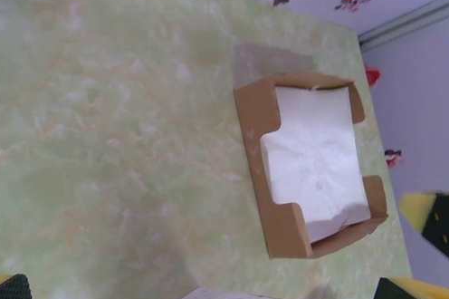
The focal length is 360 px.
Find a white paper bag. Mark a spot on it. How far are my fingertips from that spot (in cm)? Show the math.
Where the fingertips would meet: pixel (200, 271), depth ~ 9.5 cm
White paper bag: pixel (310, 156), depth ~ 47.2 cm
Ahead = object depth - fingertip depth = 47.2 - 9.5 = 37.7 cm
Right of the fingertips ~ 15.0 cm
Down from the fingertips ~ -3.5 cm
Distance = sqrt(ahead**2 + right**2 + down**2) = sqrt(37.7**2 + 15.0**2 + (-3.5)**2) = 40.7 cm
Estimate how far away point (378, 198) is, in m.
0.516
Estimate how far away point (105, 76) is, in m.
0.322
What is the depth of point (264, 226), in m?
0.415
